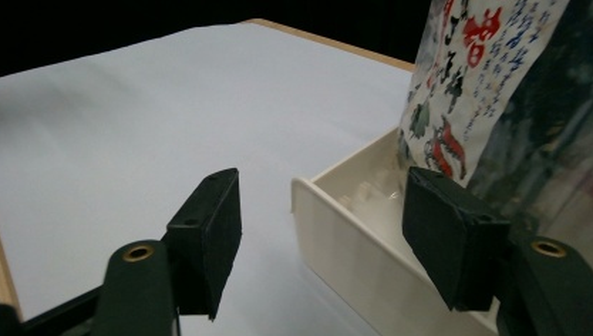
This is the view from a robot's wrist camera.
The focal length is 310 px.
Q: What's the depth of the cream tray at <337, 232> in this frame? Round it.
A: Around 15cm
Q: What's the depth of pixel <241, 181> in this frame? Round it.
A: Around 29cm
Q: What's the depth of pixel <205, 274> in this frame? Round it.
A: Around 7cm
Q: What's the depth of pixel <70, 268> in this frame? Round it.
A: Around 23cm
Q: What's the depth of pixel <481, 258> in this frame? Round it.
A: Around 7cm
